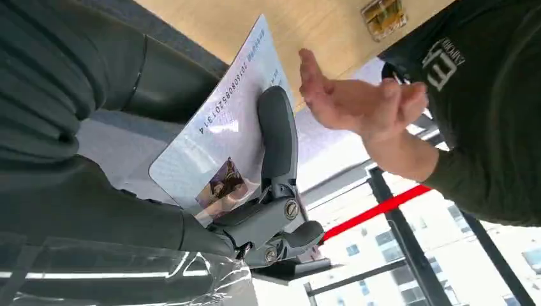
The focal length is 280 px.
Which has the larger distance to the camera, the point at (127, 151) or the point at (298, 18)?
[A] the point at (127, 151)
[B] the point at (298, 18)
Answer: [A]
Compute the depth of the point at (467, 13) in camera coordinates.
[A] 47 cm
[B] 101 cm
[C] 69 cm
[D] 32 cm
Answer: [C]
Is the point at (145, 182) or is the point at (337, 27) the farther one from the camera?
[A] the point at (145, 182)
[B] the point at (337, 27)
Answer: [A]
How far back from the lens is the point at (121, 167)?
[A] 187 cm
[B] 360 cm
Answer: [A]
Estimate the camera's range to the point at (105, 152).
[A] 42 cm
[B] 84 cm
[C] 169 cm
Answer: [C]
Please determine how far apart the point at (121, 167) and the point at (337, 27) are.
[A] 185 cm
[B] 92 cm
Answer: [A]
